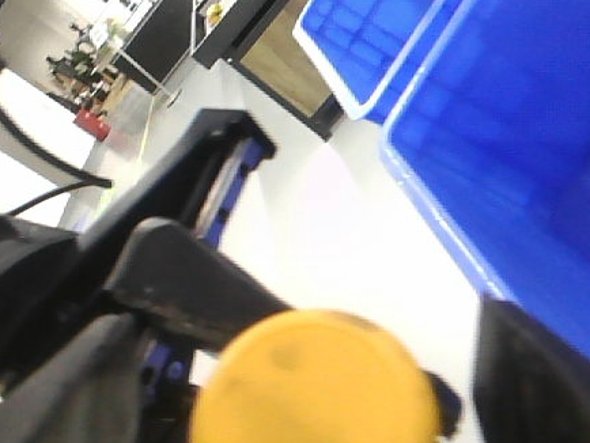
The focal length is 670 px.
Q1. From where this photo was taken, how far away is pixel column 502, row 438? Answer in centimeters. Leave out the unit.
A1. 10.4

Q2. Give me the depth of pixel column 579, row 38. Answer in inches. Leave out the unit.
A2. 19.5

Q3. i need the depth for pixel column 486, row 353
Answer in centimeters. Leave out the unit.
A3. 10.9

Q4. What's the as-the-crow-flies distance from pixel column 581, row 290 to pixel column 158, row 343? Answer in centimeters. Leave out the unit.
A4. 33.9

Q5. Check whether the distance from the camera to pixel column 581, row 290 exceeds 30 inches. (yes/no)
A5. no

